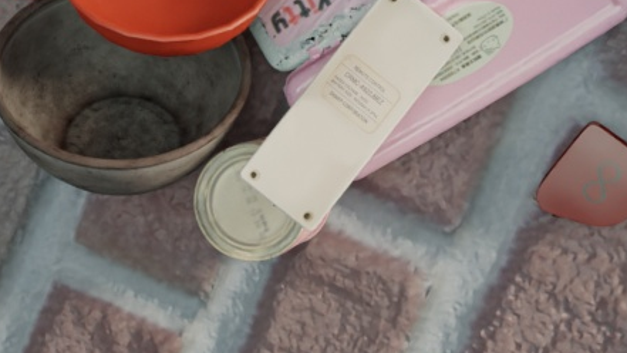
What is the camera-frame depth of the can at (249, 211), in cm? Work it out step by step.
Edges: (210, 158), (280, 256)
Actual span parallel to the image plane ≈ 6.9 cm
Span in pixels = √((280 − 210)² + (256 − 158)²) = 120 px
Focal length ≈ 1300 px
Distance from the camera = focal length × actual span / span in pixels = 1300 × 6.9 / 120 = 74.8 cm
